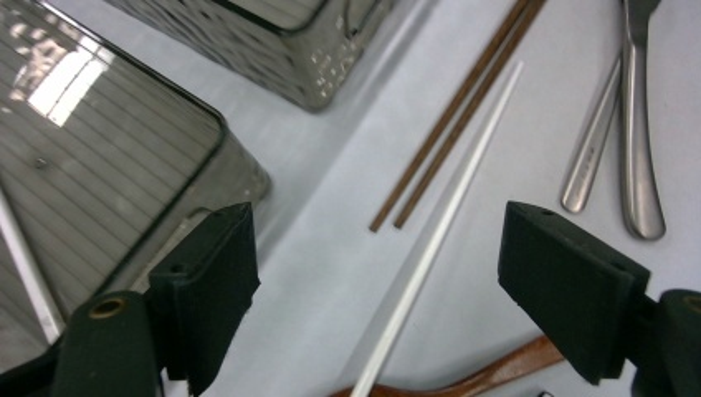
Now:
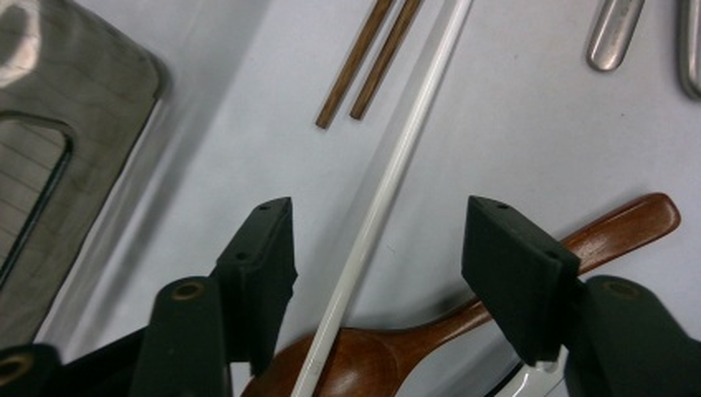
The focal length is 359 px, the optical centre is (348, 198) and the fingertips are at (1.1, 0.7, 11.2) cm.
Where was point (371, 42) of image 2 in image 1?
[412, 176]
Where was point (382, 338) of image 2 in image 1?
[405, 396]
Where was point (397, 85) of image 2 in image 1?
[428, 207]
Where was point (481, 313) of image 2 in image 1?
[481, 385]
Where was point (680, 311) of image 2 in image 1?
out of view
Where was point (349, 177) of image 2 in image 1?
[389, 269]
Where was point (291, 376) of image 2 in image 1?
out of view
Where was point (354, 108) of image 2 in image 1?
[397, 220]
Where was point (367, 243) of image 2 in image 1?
[398, 320]
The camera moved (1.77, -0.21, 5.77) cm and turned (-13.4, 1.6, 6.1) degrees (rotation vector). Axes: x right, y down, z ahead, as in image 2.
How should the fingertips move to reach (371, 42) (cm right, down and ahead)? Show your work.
Match in image 1: (412, 176)
Lens distortion: small
Corrected for the turn = (412, 176) rotated by (13.4, -1.6, -6.1) degrees = (397, 83)
Parallax in y = 83 - 42 = 41 px
Pixels from centre = 83 - 198 = -115 px
Depth = (focal length * move down - pixels from centre * move ahead) / parallax = (359 * (-0.21) - (-115) * 5.77) / 41 = (-75.39 - (-663.55)) / 41 = 588.16 / 41 = 14.3 cm
Right of the camera = (x - centre x) * depth / focal length = (371 - 348) * 14.3 / 359 = 0.9 cm
Down from the camera = (y - centre y) * depth / focal length = (42 - 198) * 14.3 / 359 = -6.2 cm
From the fingertips = (right, down, depth) - fingertips = (0.9, -6.2, 14.3) - (1.1, 0.7, 11.2) = (-0.2, -6.9, 3.1) cm
Would closing now pinch that exact spot? no
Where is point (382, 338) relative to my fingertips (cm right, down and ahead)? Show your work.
Match in image 1: (405, 396)
Lens distortion: small
Corrected for the turn = (405, 396) rotated by (13.4, -1.6, -6.1) degrees = (405, 291)
Parallax in y = 291 - 338 = -47 px
Pixels from centre = 291 - 198 = 93 px
Depth = (focal length * move down - pixels from centre * move ahead) / parallax = (359 * (-0.21) - 93 * 5.77) / (-47) = (-75.39 - 536.61) / (-47) = -612 / (-47) = 13.0 cm
Right of the camera = (x - centre x) * depth / focal length = (382 - 348) * 13.0 / 359 = 1.2 cm
Down from the camera = (y - centre y) * depth / focal length = (338 - 198) * 13.0 / 359 = 5.1 cm
From the fingertips = (right, down, depth) - fingertips = (1.2, 5.1, 13.0) - (1.1, 0.7, 11.2) = (0.1, 4.4, 1.8) cm
Would closing now pinch that exact spot? no
